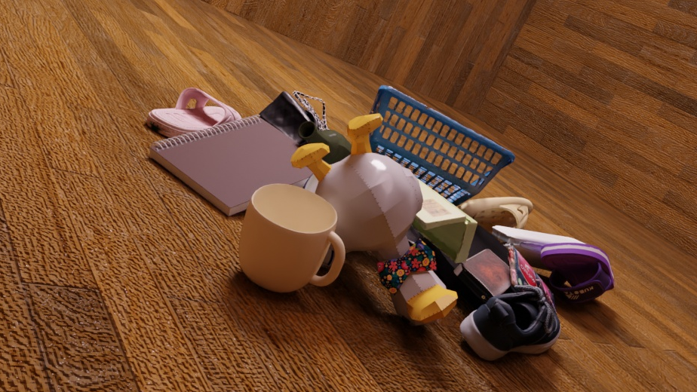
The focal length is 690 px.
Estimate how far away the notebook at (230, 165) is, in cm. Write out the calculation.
Opposite edges: (150, 148), (310, 176)
True span parallel to the image plane: about 23.6 cm
Span in pixels = sqrt((310 - 150)^2 + (176 - 148)^2) = 162 px
Depth = focal length * true span / span in pixels = 690 * 23.6 / 162 = 100.5 cm
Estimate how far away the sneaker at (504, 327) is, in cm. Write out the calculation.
Opposite edges: (459, 326), (560, 326)
True span parallel to the image plane: about 13.8 cm
Span in pixels = 560 - 459 = 101 px
Depth = focal length * true span / span in pixels = 690 * 13.8 / 101 = 94.3 cm
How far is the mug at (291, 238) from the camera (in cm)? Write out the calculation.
Opposite edges: (287, 184), (287, 293)
True span parallel to the image plane: about 12.1 cm
Span in pixels = 293 - 184 = 109 px
Depth = focal length * true span / span in pixels = 690 * 12.1 / 109 = 76.6 cm
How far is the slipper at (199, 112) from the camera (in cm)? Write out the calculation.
Opposite edges: (149, 127), (229, 105)
True span parallel to the image plane: about 13.9 cm
Span in pixels = sqrt((229 - 149)^2 + (127 - 105)^2) = 83 px
Depth = focal length * true span / span in pixels = 690 * 13.9 / 83 = 115.6 cm
